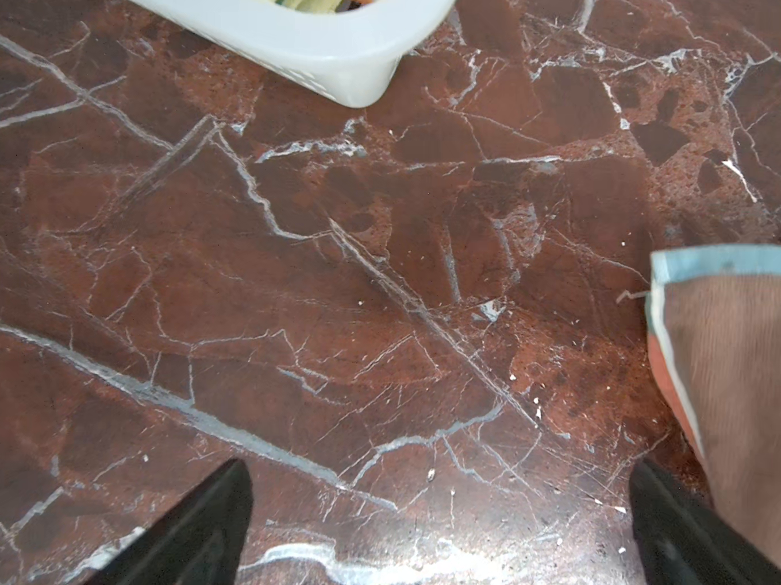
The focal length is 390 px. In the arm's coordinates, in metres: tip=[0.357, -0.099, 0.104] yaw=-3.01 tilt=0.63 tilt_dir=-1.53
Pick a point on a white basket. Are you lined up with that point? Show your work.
White basket: pixel (340, 53)
Spot straight below the gripper: (423, 409)
Offset right in the picture ~ -0.025 m
Offset up in the picture ~ 0.098 m
Picture right, in the arm's axes = (cos(yaw), sin(yaw)) = (cos(-3.01), sin(-3.01)) = (-0.991, -0.131)
Picture up, in the arm's axes = (-sin(yaw), cos(yaw)) = (0.131, -0.991)
Move = offset right * picture right + offset up * picture up = -0.025 * (-0.991, -0.131) + 0.098 * (0.131, -0.991) = (0.038, -0.094) m
New position = tip + move = (0.357, -0.099) + (0.038, -0.094) = (0.395, -0.193) m
Distance to move = sqrt(0.038**2 + (-0.094)**2) = 0.101 m
Lined up (within 0.02 m)? 0.101 >= 0.02, so no
